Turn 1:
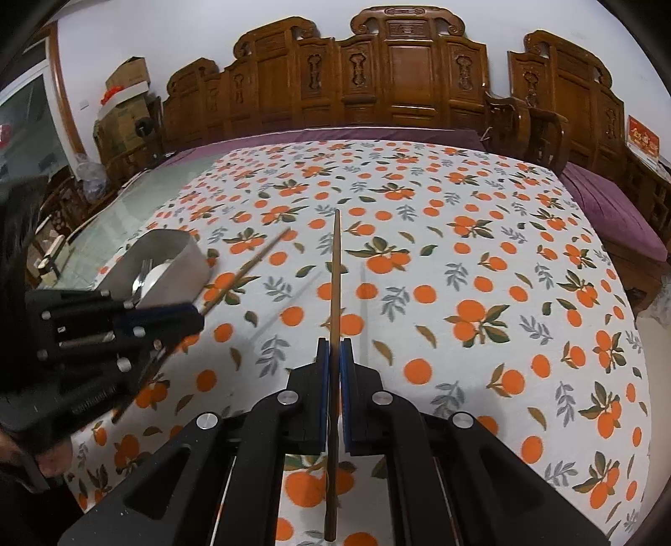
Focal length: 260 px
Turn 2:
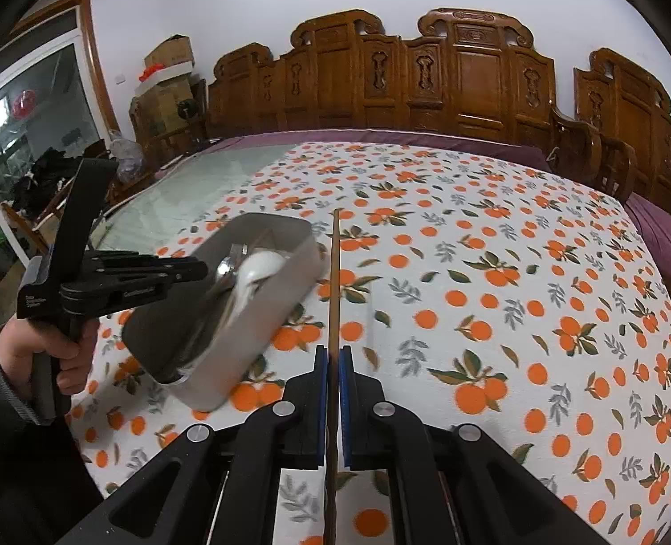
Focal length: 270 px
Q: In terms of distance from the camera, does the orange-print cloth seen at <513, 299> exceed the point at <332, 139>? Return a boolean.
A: False
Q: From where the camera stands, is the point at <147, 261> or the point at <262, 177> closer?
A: point at <147, 261>
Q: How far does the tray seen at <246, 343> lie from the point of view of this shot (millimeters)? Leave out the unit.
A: 211
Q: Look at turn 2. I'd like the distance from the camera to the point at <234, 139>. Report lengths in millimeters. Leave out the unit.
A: 1581
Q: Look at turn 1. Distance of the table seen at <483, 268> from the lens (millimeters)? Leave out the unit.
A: 232
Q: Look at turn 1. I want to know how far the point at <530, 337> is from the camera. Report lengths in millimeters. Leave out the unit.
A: 172
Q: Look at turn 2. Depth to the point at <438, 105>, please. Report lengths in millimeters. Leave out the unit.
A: 989
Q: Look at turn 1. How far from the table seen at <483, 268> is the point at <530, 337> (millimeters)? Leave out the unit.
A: 87
